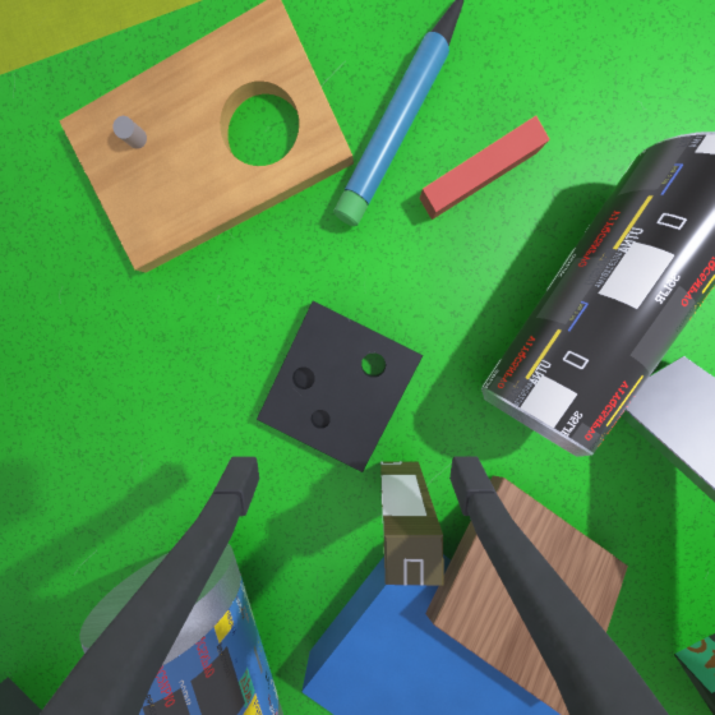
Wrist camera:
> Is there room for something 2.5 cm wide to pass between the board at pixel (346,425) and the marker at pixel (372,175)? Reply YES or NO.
YES
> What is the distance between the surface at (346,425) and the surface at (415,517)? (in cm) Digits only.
6.2
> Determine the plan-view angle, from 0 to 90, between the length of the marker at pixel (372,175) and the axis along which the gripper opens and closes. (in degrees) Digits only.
61
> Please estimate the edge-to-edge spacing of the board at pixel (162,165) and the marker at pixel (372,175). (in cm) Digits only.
0.4
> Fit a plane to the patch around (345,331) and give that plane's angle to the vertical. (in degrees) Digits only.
90
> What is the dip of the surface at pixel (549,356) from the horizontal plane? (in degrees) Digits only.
46
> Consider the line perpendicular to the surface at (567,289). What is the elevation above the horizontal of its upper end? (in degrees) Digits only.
21
